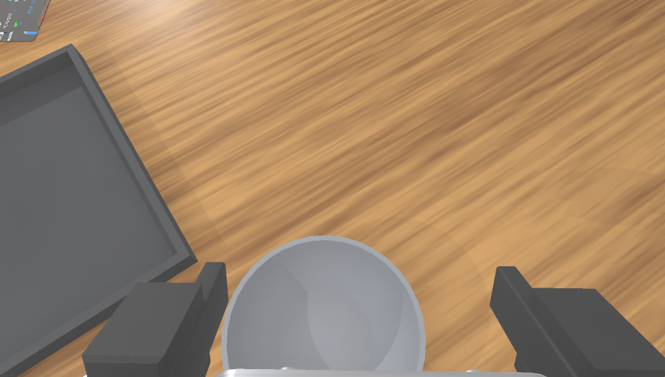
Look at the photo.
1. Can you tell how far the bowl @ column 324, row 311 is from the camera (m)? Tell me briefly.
Depth: 0.258 metres.
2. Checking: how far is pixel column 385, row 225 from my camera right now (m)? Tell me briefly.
0.283 metres from the camera.
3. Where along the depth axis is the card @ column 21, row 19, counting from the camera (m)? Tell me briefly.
That's 0.365 metres.
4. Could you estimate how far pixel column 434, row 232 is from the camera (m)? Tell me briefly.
Estimated at 0.281 metres.
